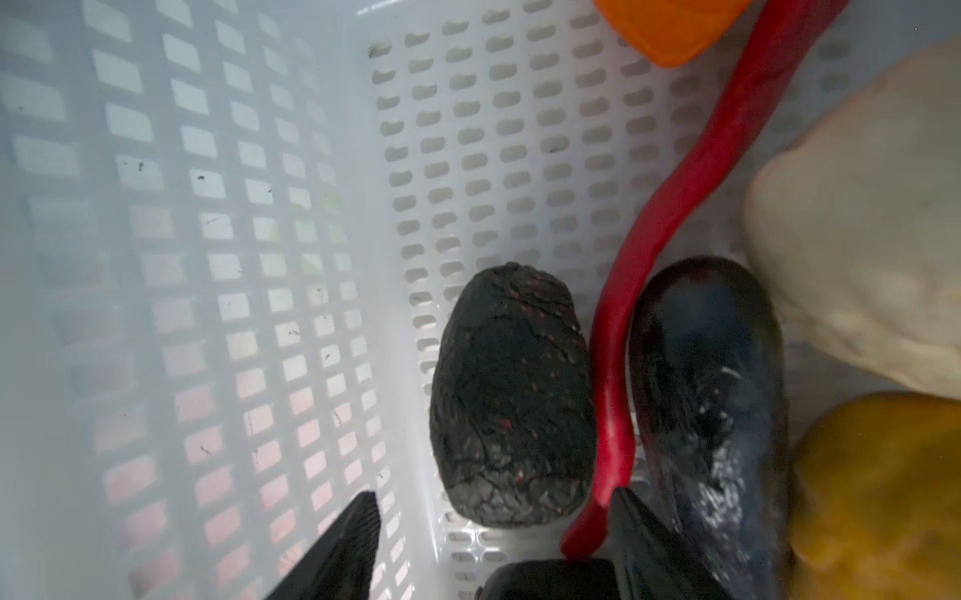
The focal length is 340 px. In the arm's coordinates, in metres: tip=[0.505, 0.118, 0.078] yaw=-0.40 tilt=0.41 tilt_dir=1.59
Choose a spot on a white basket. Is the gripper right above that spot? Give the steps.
White basket: pixel (155, 208)
Going straight down, the gripper lands at: (486, 502)
Gap right in the image: about -0.076 m
Gap up in the image: about 0.075 m
Image right, in the arm's axes = (cos(yaw), sin(yaw)) = (cos(-0.40), sin(-0.40)) = (0.921, -0.389)
Image up, in the arm's axes = (-sin(yaw), cos(yaw)) = (0.389, 0.921)
Move = gap right * image right + gap up * image up = -0.076 * (0.921, -0.389) + 0.075 * (0.389, 0.921) = (-0.041, 0.099) m
Target = tip + move = (0.505, 0.118) + (-0.041, 0.099) = (0.464, 0.217) m
Length of the move = sqrt((-0.041)^2 + 0.099^2) = 0.107 m
Lined up (within 0.02 m)? 0.107 >= 0.02, so no
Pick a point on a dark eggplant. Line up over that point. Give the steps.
Dark eggplant: pixel (712, 374)
Going straight down, the gripper lands at: (486, 502)
Gap right in the image: about 0.060 m
Gap up in the image: about 0.035 m
Image right, in the arm's axes = (cos(yaw), sin(yaw)) = (cos(-0.40), sin(-0.40)) = (0.921, -0.389)
Image up, in the arm's axes = (-sin(yaw), cos(yaw)) = (0.389, 0.921)
Move = gap right * image right + gap up * image up = 0.060 * (0.921, -0.389) + 0.035 * (0.389, 0.921) = (0.069, 0.009) m
Target = tip + move = (0.505, 0.118) + (0.069, 0.009) = (0.574, 0.127) m
Length of the move = sqrt(0.069^2 + 0.009^2) = 0.070 m
Lined up already (within 0.02 m)? 0.070 >= 0.02, so no
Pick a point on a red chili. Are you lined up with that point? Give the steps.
Red chili: pixel (671, 208)
Going straight down, the gripper lands at: (486, 502)
Gap right in the image: about 0.055 m
Gap up in the image: about 0.081 m
Image right, in the arm's axes = (cos(yaw), sin(yaw)) = (cos(-0.40), sin(-0.40)) = (0.921, -0.389)
Image up, in the arm's axes = (-sin(yaw), cos(yaw)) = (0.389, 0.921)
Move = gap right * image right + gap up * image up = 0.055 * (0.921, -0.389) + 0.081 * (0.389, 0.921) = (0.082, 0.053) m
Target = tip + move = (0.505, 0.118) + (0.082, 0.053) = (0.587, 0.171) m
Length of the move = sqrt(0.082^2 + 0.053^2) = 0.098 m
Lined up (within 0.02 m)? 0.098 >= 0.02, so no
